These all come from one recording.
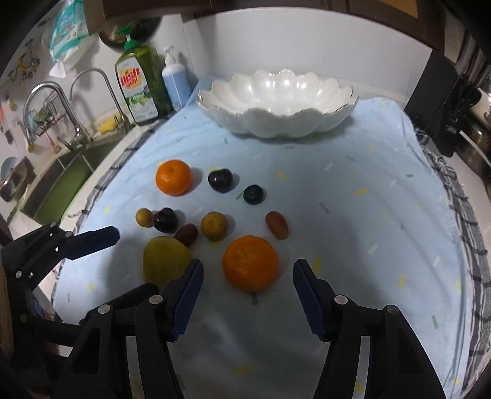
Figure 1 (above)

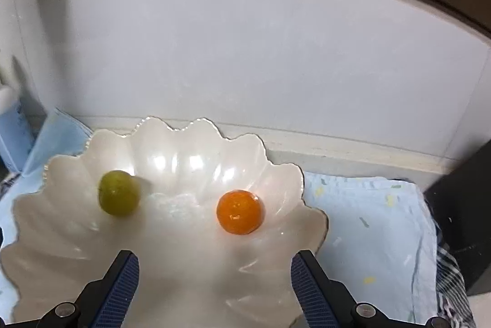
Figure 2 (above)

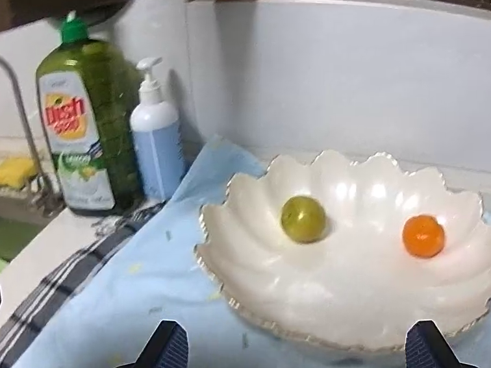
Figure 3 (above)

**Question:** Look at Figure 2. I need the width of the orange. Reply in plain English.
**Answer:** roughly 1.9 in

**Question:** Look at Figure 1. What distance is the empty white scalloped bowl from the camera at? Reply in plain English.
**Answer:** 13.9 in from the camera.

